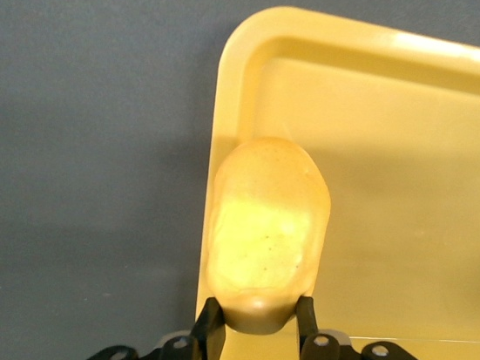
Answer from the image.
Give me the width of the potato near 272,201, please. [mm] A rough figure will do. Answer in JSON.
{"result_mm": 51}
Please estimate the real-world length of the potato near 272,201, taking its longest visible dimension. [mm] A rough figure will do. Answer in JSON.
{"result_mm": 88}
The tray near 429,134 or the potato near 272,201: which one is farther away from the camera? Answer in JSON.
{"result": "tray"}
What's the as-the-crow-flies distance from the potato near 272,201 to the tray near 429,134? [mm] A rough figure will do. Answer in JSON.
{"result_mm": 154}
